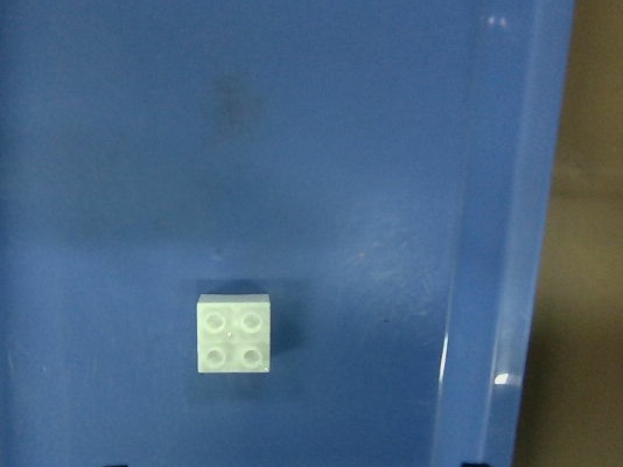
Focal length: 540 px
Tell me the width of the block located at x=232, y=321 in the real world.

3.2 cm.

